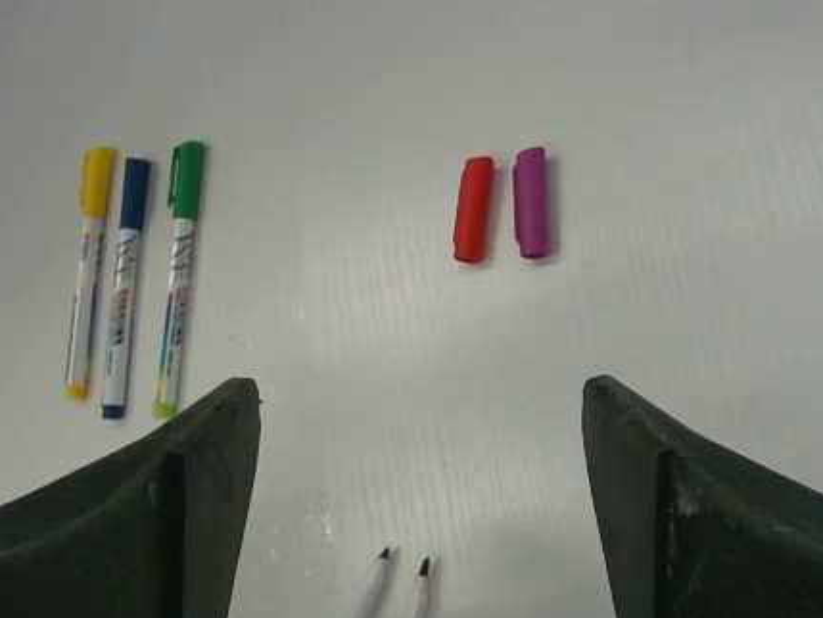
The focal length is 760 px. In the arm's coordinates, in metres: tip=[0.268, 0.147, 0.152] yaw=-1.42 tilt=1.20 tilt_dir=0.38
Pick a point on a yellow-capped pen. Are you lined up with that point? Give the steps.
Yellow-capped pen: pixel (98, 160)
Going straight down, the gripper lands at: (619, 438)
Error right in the picture ~ -0.275 m
Error up in the picture ~ 0.163 m
Picture right, in the arm's axes = (cos(yaw), sin(yaw)) = (cos(-1.42), sin(-1.42)) = (0.150, -0.989)
Picture up, in the arm's axes = (-sin(yaw), cos(yaw)) = (0.989, 0.150)
Move = error right * picture right + error up * picture up = -0.275 * (0.150, -0.989) + 0.163 * (0.989, 0.150) = (0.120, 0.296) m
Target = tip + move = (0.268, 0.147) + (0.120, 0.296) = (0.388, 0.443) m
Distance to move = sqrt(0.120**2 + 0.296**2) = 0.319 m
Lined up (within 0.02 m)? 0.319 >= 0.02, so no
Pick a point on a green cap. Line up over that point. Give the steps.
Green cap: pixel (188, 154)
Going straight down, the gripper lands at: (619, 438)
Error right in the picture ~ -0.205 m
Error up in the picture ~ 0.150 m
Picture right, in the arm's axes = (cos(yaw), sin(yaw)) = (cos(-1.42), sin(-1.42)) = (0.150, -0.989)
Picture up, in the arm's axes = (-sin(yaw), cos(yaw)) = (0.989, 0.150)
Move = error right * picture right + error up * picture up = -0.205 * (0.150, -0.989) + 0.150 * (0.989, 0.150) = (0.118, 0.225) m
Target = tip + move = (0.268, 0.147) + (0.118, 0.225) = (0.386, 0.372) m
Distance to move = sqrt(0.118**2 + 0.225**2) = 0.254 m
Already lined up (within 0.02 m)? 0.254 >= 0.02, so no
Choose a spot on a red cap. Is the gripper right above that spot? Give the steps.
Red cap: pixel (478, 169)
Going straight down, the gripper lands at: (619, 438)
Error right in the picture ~ -0.045 m
Error up in the picture ~ 0.107 m
Picture right, in the arm's axes = (cos(yaw), sin(yaw)) = (cos(-1.42), sin(-1.42)) = (0.150, -0.989)
Picture up, in the arm's axes = (-sin(yaw), cos(yaw)) = (0.989, 0.150)
Move = error right * picture right + error up * picture up = -0.045 * (0.150, -0.989) + 0.107 * (0.989, 0.150) = (0.099, 0.061) m
Target = tip + move = (0.268, 0.147) + (0.099, 0.061) = (0.367, 0.208) m
Distance to move = sqrt(0.099**2 + 0.061**2) = 0.116 m
Lined up (within 0.02 m)? 0.116 >= 0.02, so no
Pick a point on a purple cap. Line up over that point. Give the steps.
Purple cap: pixel (530, 173)
Going straight down, the gripper lands at: (619, 438)
Error right in the picture ~ -0.024 m
Error up in the picture ~ 0.101 m
Picture right, in the arm's axes = (cos(yaw), sin(yaw)) = (cos(-1.42), sin(-1.42)) = (0.150, -0.989)
Picture up, in the arm's axes = (-sin(yaw), cos(yaw)) = (0.989, 0.150)
Move = error right * picture right + error up * picture up = -0.024 * (0.150, -0.989) + 0.101 * (0.989, 0.150) = (0.096, 0.039) m
Target = tip + move = (0.268, 0.147) + (0.096, 0.039) = (0.364, 0.186) m
Distance to move = sqrt(0.096**2 + 0.039**2) = 0.104 m
Already lined up (within 0.02 m)? 0.104 >= 0.02, so no
